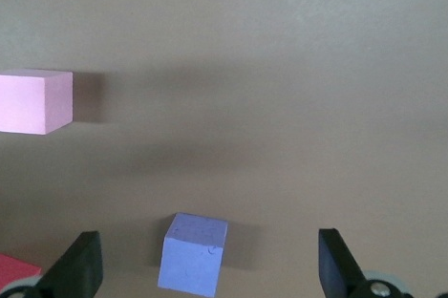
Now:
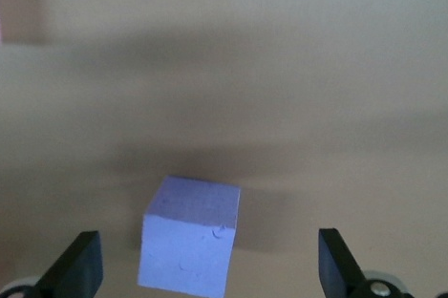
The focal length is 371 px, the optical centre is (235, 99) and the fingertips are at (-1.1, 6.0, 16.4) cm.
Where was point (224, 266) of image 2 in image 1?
[215, 273]
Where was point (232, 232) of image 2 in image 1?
[221, 250]
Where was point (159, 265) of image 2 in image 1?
[172, 272]
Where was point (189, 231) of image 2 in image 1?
[193, 249]
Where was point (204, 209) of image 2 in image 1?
[203, 234]
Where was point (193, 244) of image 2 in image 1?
[195, 258]
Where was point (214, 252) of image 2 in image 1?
[209, 263]
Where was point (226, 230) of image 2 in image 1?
[217, 249]
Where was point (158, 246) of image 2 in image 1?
[171, 259]
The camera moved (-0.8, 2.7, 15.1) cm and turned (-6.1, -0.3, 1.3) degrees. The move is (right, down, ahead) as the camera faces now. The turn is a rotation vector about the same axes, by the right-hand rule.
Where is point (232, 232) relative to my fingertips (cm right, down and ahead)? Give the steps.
Match in image 1: (221, 250)
Lens distortion: small
Without the rotation = (221, 250) rotated by (6.1, 0.3, -1.3) degrees = (226, 206)
Parallax in y = 206 − 232 = -26 px
Pixels from centre = 206 − 99 = 107 px
Depth = (focal length × move down − pixels from centre × move ahead) ÷ parallax = (371 × 2.7 − 107 × 15.1) ÷ (-26) = (1001.7 − 1615.7) ÷ (-26) = -614 ÷ (-26) = 23.6 cm
Right of the camera = (x − centre x) × depth ÷ focal length = (232 − 235) × 23.6 ÷ 371 = -0.2 cm
Down from the camera = (y − centre y) × depth ÷ focal length = (232 − 99) × 23.6 ÷ 371 = 8.5 cm
From the fingertips = (right, down, depth) − fingertips = (-0.2, 8.5, 23.6) − (-1.1, 6.0, 16.4) = (0.9, 2.5, 7.2) cm
Is that point where the fingertips would close? no
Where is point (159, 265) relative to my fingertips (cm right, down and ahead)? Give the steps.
Match in image 1: (172, 272)
Lens distortion: small
Without the rotation = (172, 272) rotated by (6.1, 0.3, -1.3) degrees = (180, 227)
Parallax in y = 227 − 265 = -38 px
Pixels from centre = 227 − 99 = 128 px
Depth = (focal length × move down − pixels from centre × move ahead) ÷ parallax = (371 × 2.7 − 128 × 15.1) ÷ (-38) = (1001.7 − 1932.8) ÷ (-38) = -931.1 ÷ (-38) = 24.5 cm
Right of the camera = (x − centre x) × depth ÷ focal length = (159 − 235) × 24.5 ÷ 371 = -5.0 cm
Down from the camera = (y − centre y) × depth ÷ focal length = (265 − 99) × 24.5 ÷ 371 = 11.0 cm
From the fingertips = (right, down, depth) − fingertips = (-5.0, 11.0, 24.5) − (-1.1, 6.0, 16.4) = (-3.9, 5.0, 8.1) cm
Is that point where the fingertips would close? no
